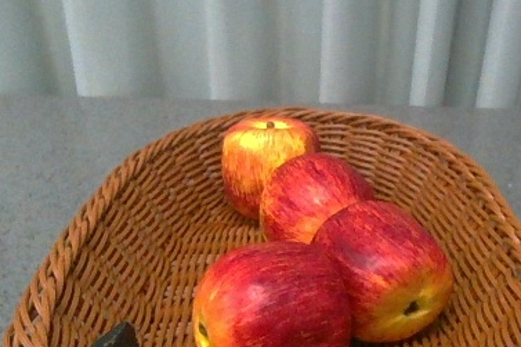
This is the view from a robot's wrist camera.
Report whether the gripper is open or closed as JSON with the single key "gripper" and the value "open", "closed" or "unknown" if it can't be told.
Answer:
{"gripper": "unknown"}
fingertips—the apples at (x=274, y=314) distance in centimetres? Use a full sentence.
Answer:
From the fingertips, the distance to the apples at (x=274, y=314) comes to 13.1 centimeters.
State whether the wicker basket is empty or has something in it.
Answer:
The wicker basket has something in it.
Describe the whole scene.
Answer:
Four red and yellow apples sit together in a brown woven basket on a grey surface. Pale, curtain-like folds hang in the background. A small part of a dark object shows at the bottom edge.
